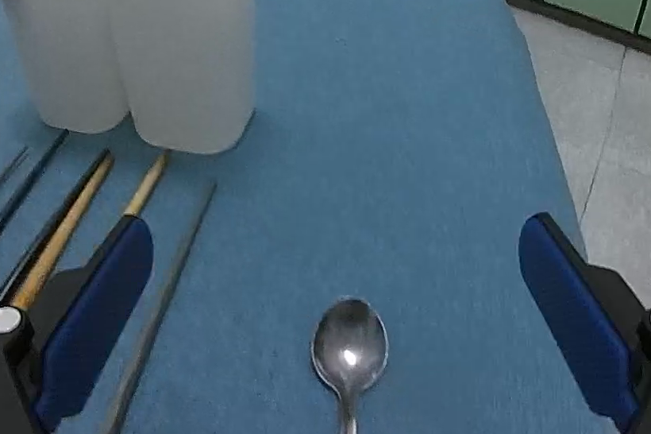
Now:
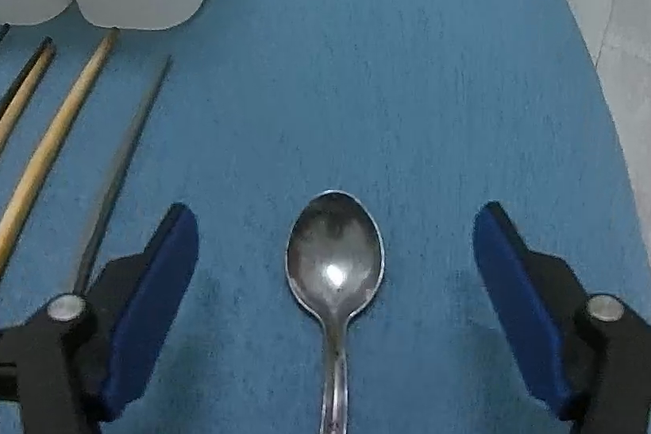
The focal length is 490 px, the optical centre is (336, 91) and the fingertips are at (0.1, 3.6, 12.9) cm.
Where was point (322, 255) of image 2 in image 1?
[340, 342]
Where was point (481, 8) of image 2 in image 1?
[481, 147]
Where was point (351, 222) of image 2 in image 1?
[364, 319]
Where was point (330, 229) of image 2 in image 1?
[347, 322]
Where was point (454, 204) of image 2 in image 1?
[448, 310]
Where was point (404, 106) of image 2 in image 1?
[411, 231]
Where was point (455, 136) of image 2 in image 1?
[453, 256]
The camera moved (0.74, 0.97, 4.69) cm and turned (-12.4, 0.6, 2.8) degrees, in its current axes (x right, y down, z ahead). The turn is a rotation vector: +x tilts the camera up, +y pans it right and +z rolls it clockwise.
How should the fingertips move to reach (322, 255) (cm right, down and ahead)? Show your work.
Same point in image 1: (340, 342)
Lens distortion: too large to triangulate
Depth by eye ≈ 13.3 cm
Right of the camera = (x - centre x) * depth / focal length = (322 - 336) * 13.3 / 490 = -0.4 cm
Down from the camera = (y - centre y) * depth / focal length = (255 - 91) * 13.3 / 490 = 4.5 cm
From the fingertips = (right, down, depth) - fingertips = (-0.4, 4.5, 13.3) - (0.1, 3.6, 12.9) = (-0.5, 0.9, 0.4) cm
Would the fingertips close on that exact spot? maybe
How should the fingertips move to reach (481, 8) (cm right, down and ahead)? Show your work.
Same point in image 1: (481, 147)
Lens distortion: too large to triangulate
Depth by eye ≈ 22.6 cm
Right of the camera ≈ 7.0 cm
Down from the camera ≈ -4.0 cm
From the fingertips = (right, down, depth) - fingertips = (7.0, -4.0, 22.6) - (0.1, 3.6, 12.9) = (6.9, -7.6, 9.7) cm
Would the fingertips close on that exact spot? no
